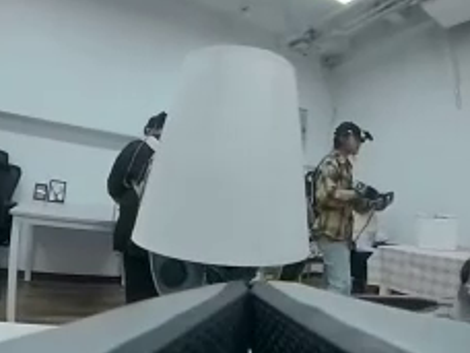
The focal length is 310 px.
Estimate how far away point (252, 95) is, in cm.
24.3
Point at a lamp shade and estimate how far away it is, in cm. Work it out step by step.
Location: (236, 159)
Endpoints: (221, 46), (221, 265)
Apparent size = 265 − 46 = 219 px
Actual size ≈ 17.1 cm
Distance = focal length × actual size / apparent size = 310 × 17.1 / 219 = 24.2 cm
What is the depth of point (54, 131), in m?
2.63
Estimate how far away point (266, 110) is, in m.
0.24
